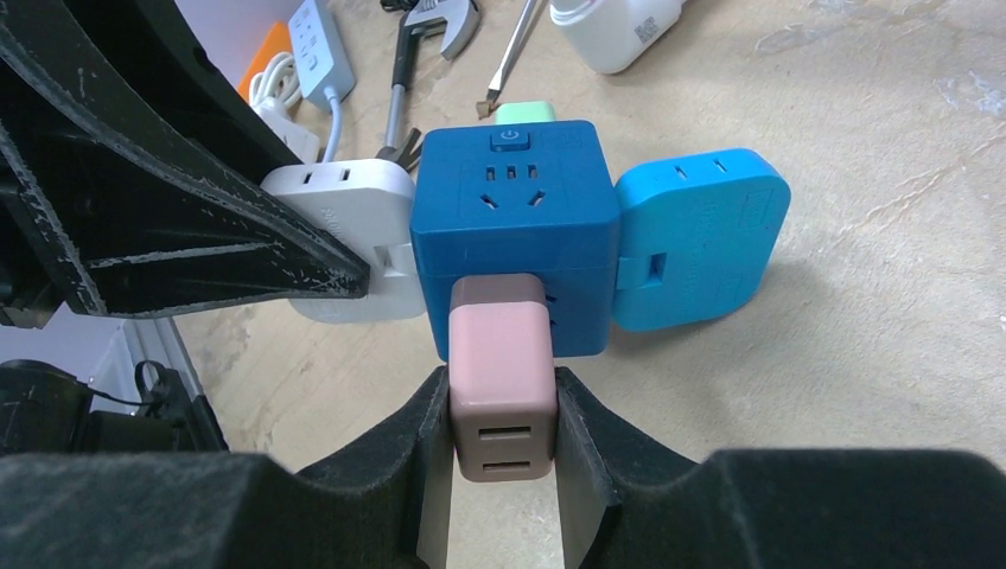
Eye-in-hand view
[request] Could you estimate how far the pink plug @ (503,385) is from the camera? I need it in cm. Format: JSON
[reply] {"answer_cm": 11.9}
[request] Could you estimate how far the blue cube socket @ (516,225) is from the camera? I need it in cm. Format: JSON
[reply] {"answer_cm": 13.6}
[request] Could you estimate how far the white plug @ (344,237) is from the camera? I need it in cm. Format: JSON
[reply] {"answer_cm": 17.3}
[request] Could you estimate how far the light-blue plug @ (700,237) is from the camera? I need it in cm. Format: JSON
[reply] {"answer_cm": 16.3}
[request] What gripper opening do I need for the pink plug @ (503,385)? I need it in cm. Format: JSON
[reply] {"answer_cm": 2.5}
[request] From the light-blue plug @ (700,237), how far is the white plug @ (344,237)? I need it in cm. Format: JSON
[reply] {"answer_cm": 11.7}
